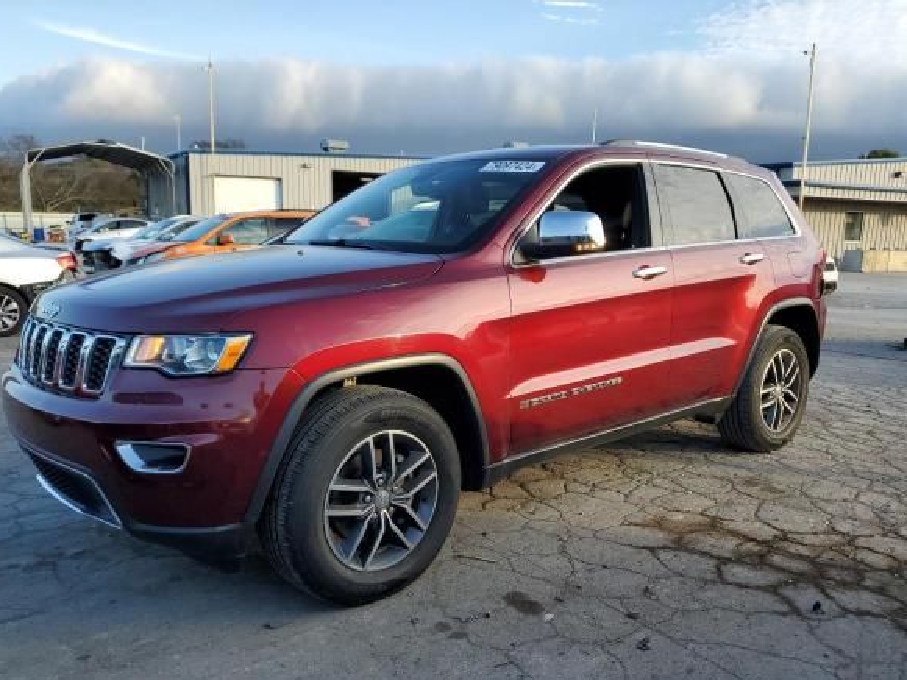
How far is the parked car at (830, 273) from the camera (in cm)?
562.5
